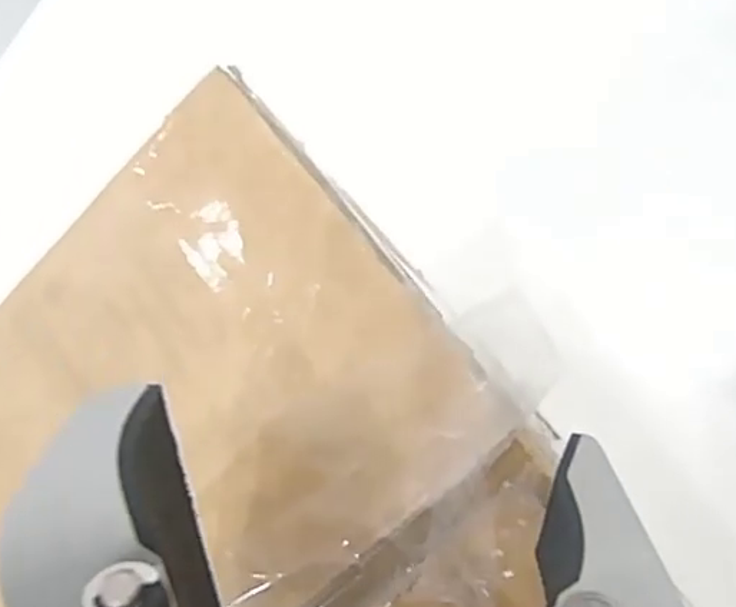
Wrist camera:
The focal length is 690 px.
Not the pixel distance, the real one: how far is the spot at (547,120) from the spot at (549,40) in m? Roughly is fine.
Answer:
0.04m.
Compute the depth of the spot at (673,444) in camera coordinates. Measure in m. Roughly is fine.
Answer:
0.27m.
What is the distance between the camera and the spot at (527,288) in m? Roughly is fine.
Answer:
0.31m.
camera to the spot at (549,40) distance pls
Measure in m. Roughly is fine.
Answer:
0.34m.
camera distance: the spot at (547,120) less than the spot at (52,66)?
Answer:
Yes.
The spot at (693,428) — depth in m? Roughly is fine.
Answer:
0.27m.
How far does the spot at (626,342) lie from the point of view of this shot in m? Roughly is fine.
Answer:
0.29m.
